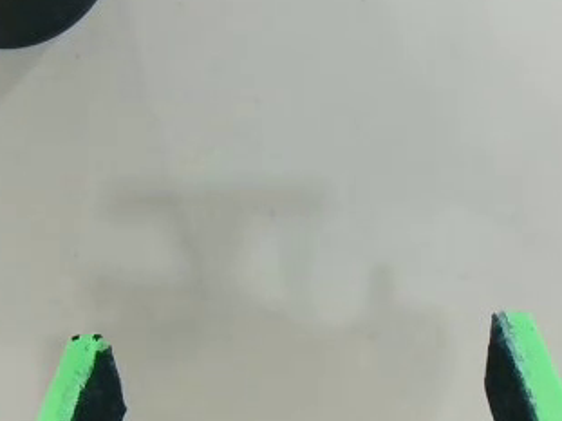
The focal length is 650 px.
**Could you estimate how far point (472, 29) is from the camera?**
263 mm

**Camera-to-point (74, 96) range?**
242 mm

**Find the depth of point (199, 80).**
248 mm

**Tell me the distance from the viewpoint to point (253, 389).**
244 mm

